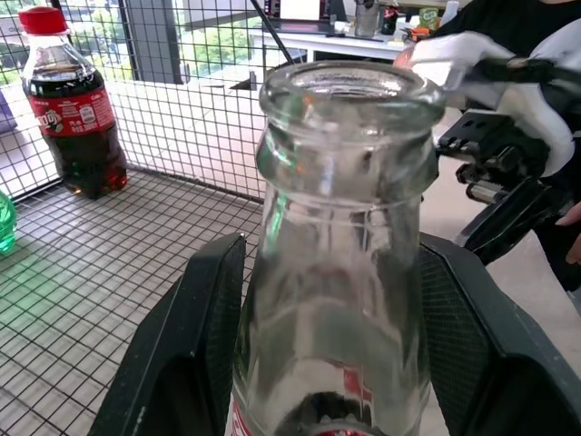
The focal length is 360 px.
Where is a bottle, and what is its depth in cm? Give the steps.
Location: (65, 91)
Edge pixels: (35, 114), (103, 86)
Apparent size = √((103 - 35)² + (114 - 86)²) = 74 px
Real size ≈ 6.0 cm
Depth = focal length × real size / apparent size = 360 × 6.0 / 74 = 29.2 cm
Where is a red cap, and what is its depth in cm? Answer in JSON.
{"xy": [41, 20], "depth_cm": 26.8}
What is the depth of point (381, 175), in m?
0.07
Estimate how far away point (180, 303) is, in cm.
6.8
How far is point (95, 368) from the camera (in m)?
0.21
